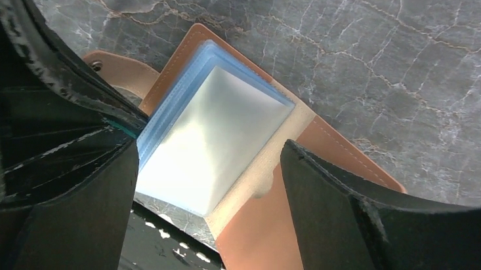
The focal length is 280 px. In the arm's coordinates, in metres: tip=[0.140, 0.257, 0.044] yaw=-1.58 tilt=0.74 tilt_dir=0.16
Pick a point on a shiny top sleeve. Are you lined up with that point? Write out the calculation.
Shiny top sleeve: at (211, 132)
Spot straight below the gripper: (212, 140)
Offset right in the image ≈ 0.000 m
Offset up in the image ≈ 0.004 m
Image right, in the arm's axes = (cos(yaw), sin(yaw)) = (cos(-1.58), sin(-1.58)) = (-0.009, -1.000)
Image up, in the arm's axes = (-sin(yaw), cos(yaw)) = (1.000, -0.009)
Move = offset right × image right + offset up × image up = 0.000 × (-0.009, -1.000) + 0.004 × (1.000, -0.009) = (0.004, 0.000) m
Target = tip + move = (0.140, 0.257) + (0.004, 0.000) = (0.144, 0.257) m
Distance to move = √(0.004² + 0.000²) = 0.004 m
Lined up (within 0.02 m)? 0.004 < 0.02, so yes
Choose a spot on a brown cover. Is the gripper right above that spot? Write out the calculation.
Brown cover: at (257, 231)
Spot straight below the gripper: (212, 140)
Offset right in the image ≈ 0.028 m
Offset up in the image ≈ -0.058 m
Image right, in the arm's axes = (cos(yaw), sin(yaw)) = (cos(-1.58), sin(-1.58)) = (-0.009, -1.000)
Image up, in the arm's axes = (-sin(yaw), cos(yaw)) = (1.000, -0.009)
Move = offset right × image right + offset up × image up = 0.028 × (-0.009, -1.000) + (-0.058) × (1.000, -0.009) = (-0.058, -0.027) m
Target = tip + move = (0.140, 0.257) + (-0.058, -0.027) = (0.082, 0.230) m
Distance to move = √((-0.058)² + (-0.027)²) = 0.064 m
Lined up (within 0.02 m)? 0.064 ≥ 0.02, so no
